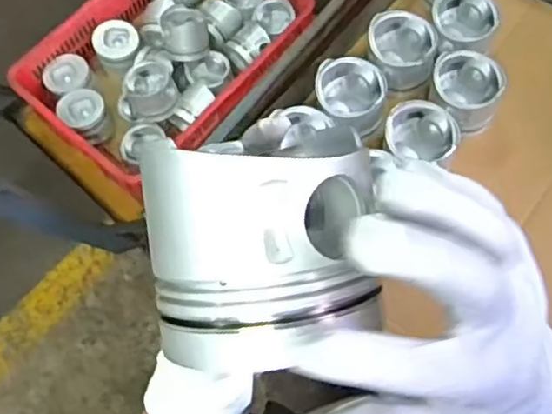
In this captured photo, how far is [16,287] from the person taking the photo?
1597 mm

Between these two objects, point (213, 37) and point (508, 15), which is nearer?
point (508, 15)

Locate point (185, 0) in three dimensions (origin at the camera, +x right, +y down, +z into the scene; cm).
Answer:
(-21.2, -49.2, 151.4)

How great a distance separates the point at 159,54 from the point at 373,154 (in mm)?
735

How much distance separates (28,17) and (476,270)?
1.837 meters

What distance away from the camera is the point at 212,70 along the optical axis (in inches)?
57.63

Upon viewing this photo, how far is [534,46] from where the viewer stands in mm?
1001

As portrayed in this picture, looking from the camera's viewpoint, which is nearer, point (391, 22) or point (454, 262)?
point (454, 262)

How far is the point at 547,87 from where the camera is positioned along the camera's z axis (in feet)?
3.260

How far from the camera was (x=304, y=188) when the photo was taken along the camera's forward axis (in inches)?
9.84

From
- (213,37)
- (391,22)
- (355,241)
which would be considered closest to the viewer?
(355,241)

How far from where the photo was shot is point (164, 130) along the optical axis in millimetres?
1427

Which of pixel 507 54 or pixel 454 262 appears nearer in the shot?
pixel 454 262

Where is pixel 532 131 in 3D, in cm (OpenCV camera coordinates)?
(42.2, -12.4, 100.9)

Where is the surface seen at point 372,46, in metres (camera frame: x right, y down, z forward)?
(0.145, -0.240, 0.930)

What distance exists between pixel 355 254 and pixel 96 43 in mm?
1398

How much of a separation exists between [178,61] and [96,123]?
8.98 inches

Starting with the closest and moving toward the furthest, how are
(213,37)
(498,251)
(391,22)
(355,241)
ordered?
(355,241) → (498,251) → (391,22) → (213,37)

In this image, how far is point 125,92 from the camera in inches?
54.29

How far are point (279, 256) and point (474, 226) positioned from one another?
7.6cm

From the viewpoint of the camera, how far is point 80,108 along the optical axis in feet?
4.688

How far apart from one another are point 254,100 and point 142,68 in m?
0.538

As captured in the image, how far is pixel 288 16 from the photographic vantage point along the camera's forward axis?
4.882ft
